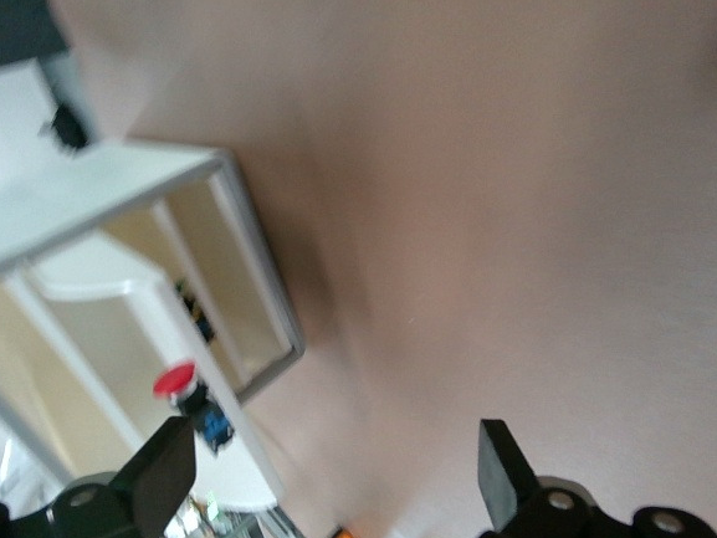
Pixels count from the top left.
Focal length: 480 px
**Question:** Estimate how far the spot at [168, 83] lies from the spot at [711, 242] in the physical scene. (in metres) No need to be exact. Leave out the unit.
**Answer:** 0.53

**Question:** What distance separates the spot at [393, 129] from the camera, in metres? No need to be exact. Leave out the unit.
**Answer:** 0.32

**Question:** Which of the two, the spot at [625, 145] or the spot at [244, 57], is further from the camera?
**Answer:** spot at [244, 57]

**Question:** Depth estimate for the spot at [711, 242], please. (in metres) No need to be exact. Leave out the unit.
**Answer:** 0.21

**Question:** What's the distance to the spot at [616, 81] from the camera position, in metres? No need to be exact. Leave out the unit.
**Answer:** 0.20

**Question:** I'd like the distance from the camera to the spot at [664, 266]. (in metres) No need to be exact. Leave out the unit.
**Answer:** 0.23

**Question:** What is the depth value of the spot at [168, 83], in metres? No need to be exact. Leave out the unit.
**Answer:** 0.53

